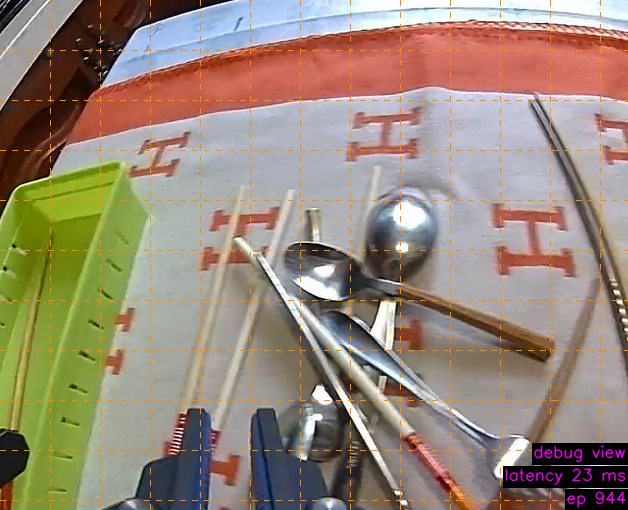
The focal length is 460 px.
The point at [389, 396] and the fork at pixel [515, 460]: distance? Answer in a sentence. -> The point at [389, 396] and the fork at pixel [515, 460] are 70mm apart.
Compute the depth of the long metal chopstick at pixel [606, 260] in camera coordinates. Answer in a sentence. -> The camera sees the long metal chopstick at pixel [606, 260] at a depth of 212mm.
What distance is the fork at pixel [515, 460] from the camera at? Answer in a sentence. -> The fork at pixel [515, 460] is at a depth of 163mm.
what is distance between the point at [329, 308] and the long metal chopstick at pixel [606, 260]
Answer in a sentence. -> The segment joining the point at [329, 308] and the long metal chopstick at pixel [606, 260] has a length of 159mm.
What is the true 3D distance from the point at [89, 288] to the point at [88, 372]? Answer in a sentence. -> The point at [89, 288] and the point at [88, 372] are 51mm apart.
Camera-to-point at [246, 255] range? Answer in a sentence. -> The depth at the point at [246, 255] is 259mm.
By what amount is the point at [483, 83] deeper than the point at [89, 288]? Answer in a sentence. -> Compared with the point at [89, 288], the point at [483, 83] is farther from the lens by 57mm.
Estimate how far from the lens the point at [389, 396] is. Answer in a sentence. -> From the viewpoint of this photo, the point at [389, 396] is 209mm away.
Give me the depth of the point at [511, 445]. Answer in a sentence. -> Looking through the camera, the point at [511, 445] is about 167mm away.
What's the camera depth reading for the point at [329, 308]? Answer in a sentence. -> Measured from the camera, the point at [329, 308] is 232mm away.
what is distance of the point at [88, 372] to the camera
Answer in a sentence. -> Along the camera's viewing axis, the point at [88, 372] is 235mm out.
